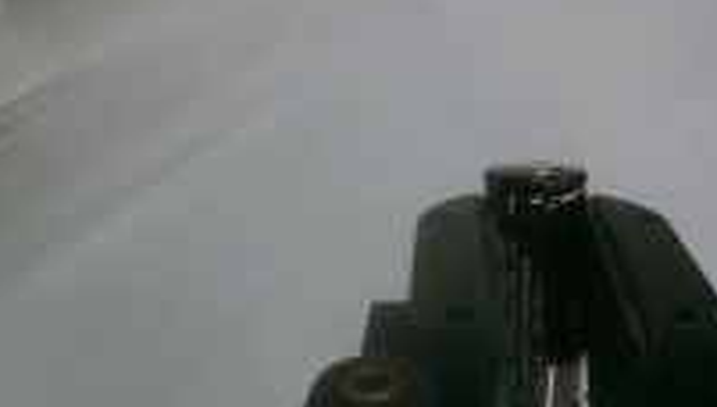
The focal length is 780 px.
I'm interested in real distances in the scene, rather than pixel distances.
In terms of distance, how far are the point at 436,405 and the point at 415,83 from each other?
14.6 cm

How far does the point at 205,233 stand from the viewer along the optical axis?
174 mm

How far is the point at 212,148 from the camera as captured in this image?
18.4 cm

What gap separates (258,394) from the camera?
161mm

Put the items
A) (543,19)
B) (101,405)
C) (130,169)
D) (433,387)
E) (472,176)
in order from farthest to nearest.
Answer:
(543,19) → (472,176) → (130,169) → (101,405) → (433,387)

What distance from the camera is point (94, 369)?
0.512 feet

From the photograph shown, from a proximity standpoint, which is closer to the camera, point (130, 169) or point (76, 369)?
point (76, 369)

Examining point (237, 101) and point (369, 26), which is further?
point (369, 26)

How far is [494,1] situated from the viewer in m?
0.230

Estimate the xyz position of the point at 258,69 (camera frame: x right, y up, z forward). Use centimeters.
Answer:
(-2.4, 3.3, 19.7)

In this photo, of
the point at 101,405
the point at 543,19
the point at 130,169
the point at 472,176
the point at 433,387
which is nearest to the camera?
the point at 433,387

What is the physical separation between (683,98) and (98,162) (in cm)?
16.9

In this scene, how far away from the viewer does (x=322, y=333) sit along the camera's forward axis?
0.170m

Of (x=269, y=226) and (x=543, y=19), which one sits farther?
(x=543, y=19)

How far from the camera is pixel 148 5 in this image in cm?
19.8

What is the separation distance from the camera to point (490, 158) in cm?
20.3

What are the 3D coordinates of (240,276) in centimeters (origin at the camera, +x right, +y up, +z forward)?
(-2.5, -1.6, 17.2)

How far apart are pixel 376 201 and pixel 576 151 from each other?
0.063 m

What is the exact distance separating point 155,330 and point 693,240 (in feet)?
0.468

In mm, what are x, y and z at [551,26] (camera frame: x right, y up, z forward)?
(59, 54, 232)

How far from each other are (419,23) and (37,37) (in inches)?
3.77

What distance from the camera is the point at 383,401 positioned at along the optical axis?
2.65 inches

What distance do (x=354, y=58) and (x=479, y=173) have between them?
45 mm
